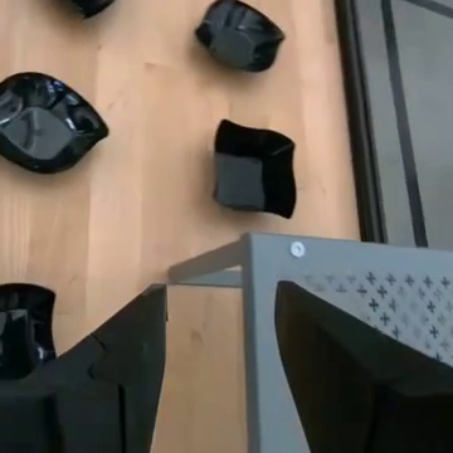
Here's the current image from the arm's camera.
If the camera panned left, would the black mini plate at [38, 123]'s distance from the centre of the view grow? -> no
With pixel columns counted from the left edge, is the centre column minus the black mini plate at [38, 123]'s column negative or positive? -> positive
